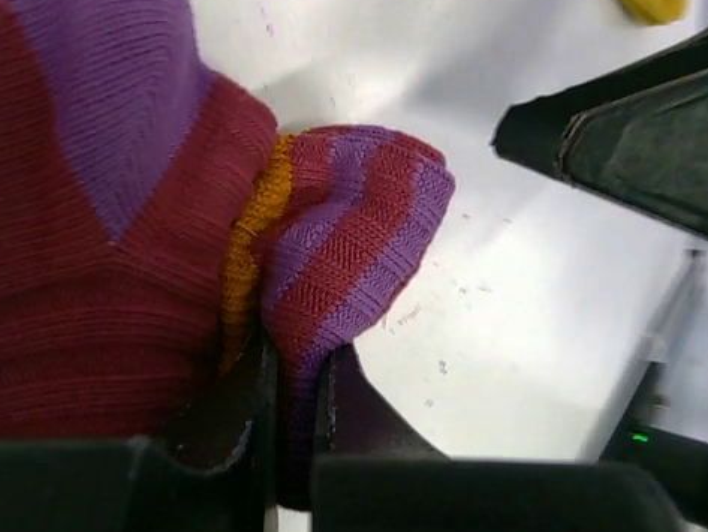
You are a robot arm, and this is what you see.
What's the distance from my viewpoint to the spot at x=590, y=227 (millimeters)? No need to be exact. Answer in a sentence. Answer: Along the camera's viewing axis, the spot at x=590, y=227 is 370 millimetres out.
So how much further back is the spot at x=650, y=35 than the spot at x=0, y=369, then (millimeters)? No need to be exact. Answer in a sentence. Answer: Behind the spot at x=0, y=369, at a greater camera distance, sits the spot at x=650, y=35, by 315 millimetres.
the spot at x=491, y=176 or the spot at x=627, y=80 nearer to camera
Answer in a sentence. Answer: In this photo, of the spot at x=491, y=176 and the spot at x=627, y=80, the one closer to the camera is the spot at x=627, y=80.
